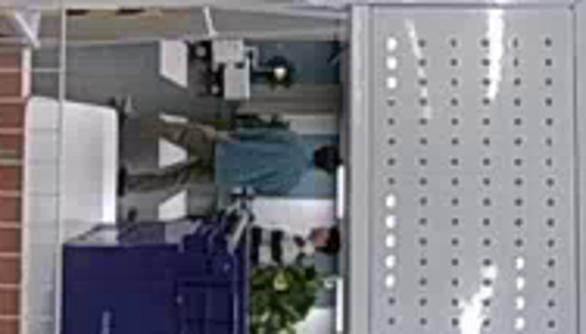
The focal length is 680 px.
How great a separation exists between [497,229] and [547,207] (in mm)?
42

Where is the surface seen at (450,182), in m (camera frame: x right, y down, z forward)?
(0.125, 0.011, 0.574)

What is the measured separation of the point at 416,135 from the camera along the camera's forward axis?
1.880 ft

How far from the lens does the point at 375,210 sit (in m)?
0.575

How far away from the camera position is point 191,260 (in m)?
1.181

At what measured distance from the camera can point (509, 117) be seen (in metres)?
0.570

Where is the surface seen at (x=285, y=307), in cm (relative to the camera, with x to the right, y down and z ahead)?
(-13.4, 175.8, 874.3)

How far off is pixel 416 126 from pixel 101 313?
0.823 metres

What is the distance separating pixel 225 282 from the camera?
118.0 centimetres

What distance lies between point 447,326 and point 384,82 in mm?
204

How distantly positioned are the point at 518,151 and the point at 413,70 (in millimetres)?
106

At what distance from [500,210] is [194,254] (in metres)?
0.705

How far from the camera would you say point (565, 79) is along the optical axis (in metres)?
0.564

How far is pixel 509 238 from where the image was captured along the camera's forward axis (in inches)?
22.61

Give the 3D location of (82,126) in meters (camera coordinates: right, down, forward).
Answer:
(-0.432, -0.083, 1.339)

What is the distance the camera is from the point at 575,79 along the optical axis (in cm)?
56.3

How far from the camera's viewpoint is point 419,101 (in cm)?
57.2
